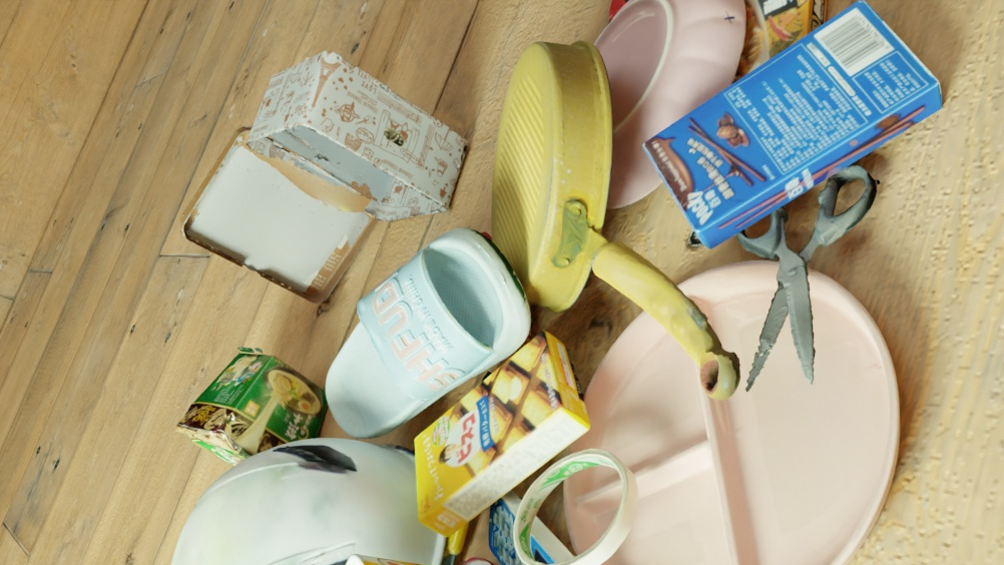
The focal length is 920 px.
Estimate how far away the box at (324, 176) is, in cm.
92.7
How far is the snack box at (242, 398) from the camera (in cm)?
93.1
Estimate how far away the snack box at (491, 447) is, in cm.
64.8
